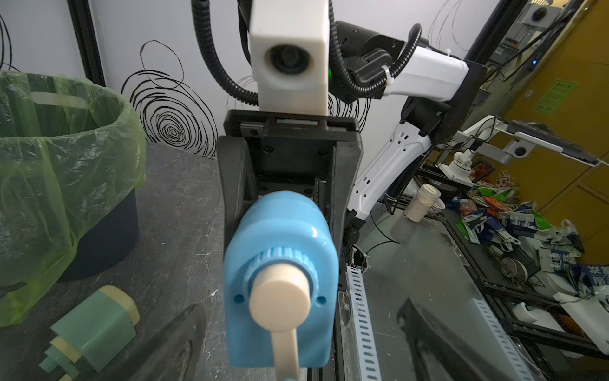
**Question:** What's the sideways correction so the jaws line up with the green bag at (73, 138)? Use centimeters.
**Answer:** 25.4 cm left.

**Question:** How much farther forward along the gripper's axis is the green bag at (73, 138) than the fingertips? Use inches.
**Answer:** Approximately 6.8 in.

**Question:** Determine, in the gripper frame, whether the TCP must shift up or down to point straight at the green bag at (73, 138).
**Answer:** Up.

